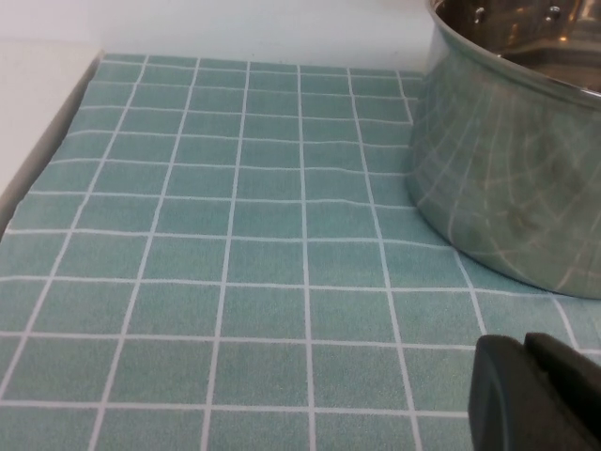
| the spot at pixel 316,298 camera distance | 33.7 centimeters |
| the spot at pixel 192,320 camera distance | 31.7 centimeters |
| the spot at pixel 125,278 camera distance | 33.9 centimeters |
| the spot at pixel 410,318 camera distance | 33.0 centimeters |
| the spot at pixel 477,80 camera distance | 30.7 centimeters |
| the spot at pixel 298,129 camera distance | 49.0 centimeters |
